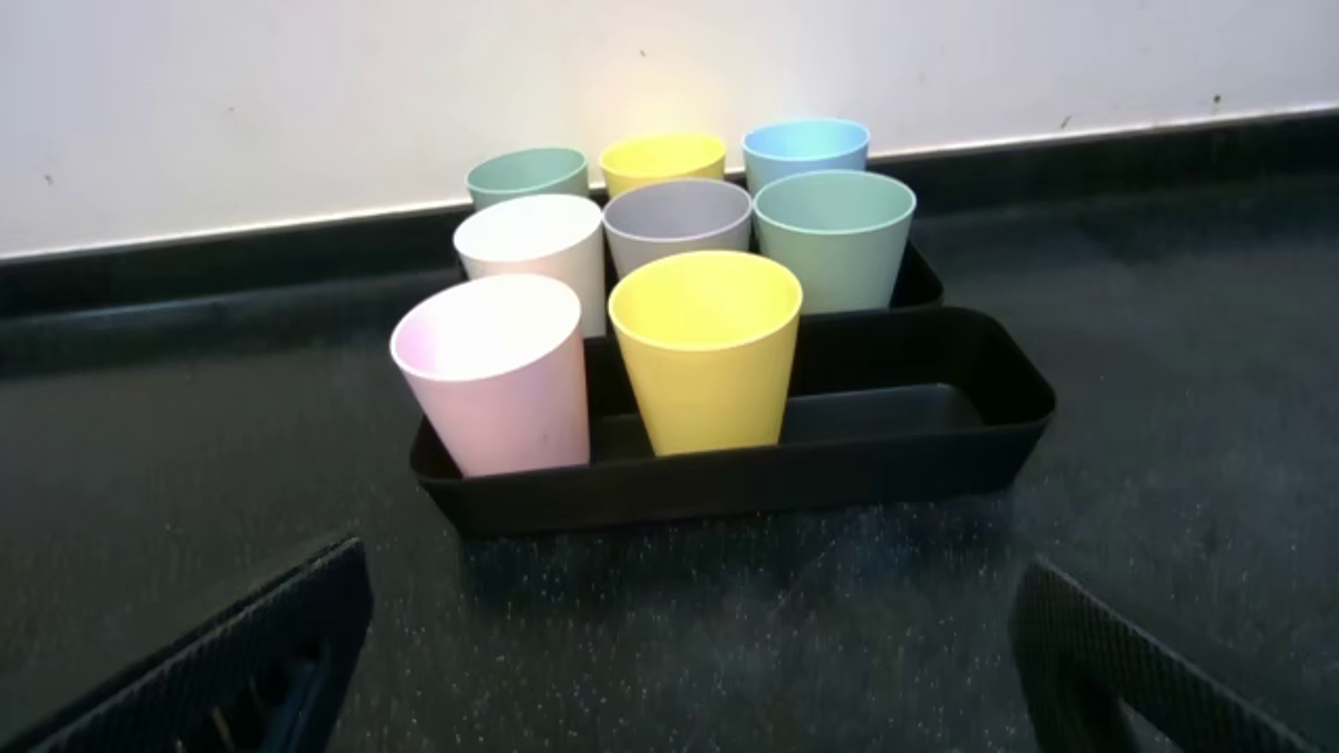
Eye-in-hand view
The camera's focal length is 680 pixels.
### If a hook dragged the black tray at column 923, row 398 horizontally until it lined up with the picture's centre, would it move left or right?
Left.

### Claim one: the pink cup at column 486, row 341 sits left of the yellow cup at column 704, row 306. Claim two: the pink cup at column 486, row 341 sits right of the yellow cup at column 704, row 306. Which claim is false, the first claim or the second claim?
The second claim.

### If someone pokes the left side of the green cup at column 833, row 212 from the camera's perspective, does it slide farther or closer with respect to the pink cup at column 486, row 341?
Farther.

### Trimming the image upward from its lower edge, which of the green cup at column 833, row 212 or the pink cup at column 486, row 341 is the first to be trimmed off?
The pink cup.

